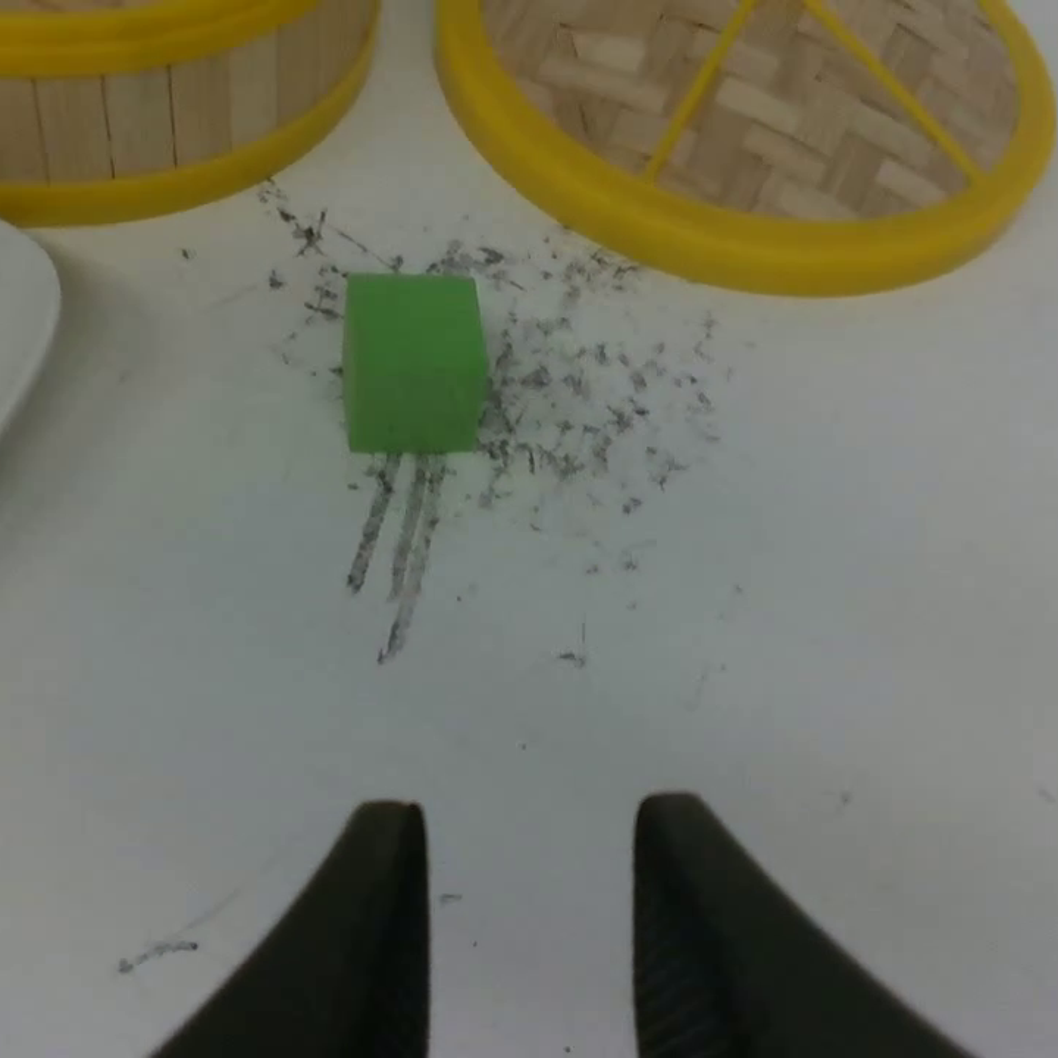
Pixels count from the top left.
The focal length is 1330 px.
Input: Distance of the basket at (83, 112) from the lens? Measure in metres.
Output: 0.367 m
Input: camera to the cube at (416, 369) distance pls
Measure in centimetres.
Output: 34.0 cm
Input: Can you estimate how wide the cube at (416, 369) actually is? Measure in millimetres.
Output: 37 mm
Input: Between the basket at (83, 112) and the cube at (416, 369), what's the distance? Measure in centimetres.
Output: 12.2 cm
